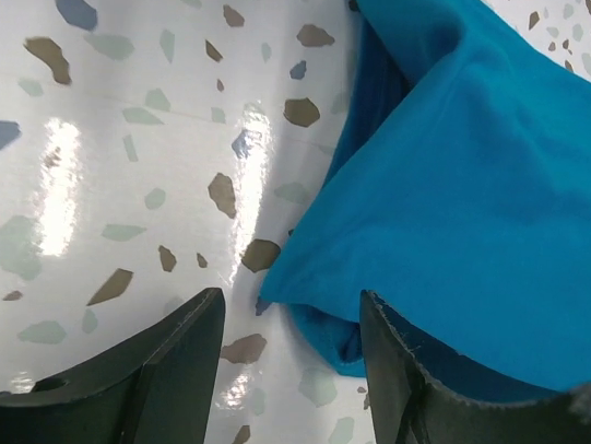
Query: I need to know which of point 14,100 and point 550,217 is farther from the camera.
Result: point 550,217
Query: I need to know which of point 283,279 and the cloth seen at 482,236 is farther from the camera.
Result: the cloth seen at 482,236
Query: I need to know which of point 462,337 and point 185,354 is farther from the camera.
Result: point 462,337
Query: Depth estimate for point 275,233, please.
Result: about 19.3 centimeters
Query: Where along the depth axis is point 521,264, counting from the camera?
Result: about 21.4 centimeters
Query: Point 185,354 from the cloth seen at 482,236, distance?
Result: about 16.0 centimeters
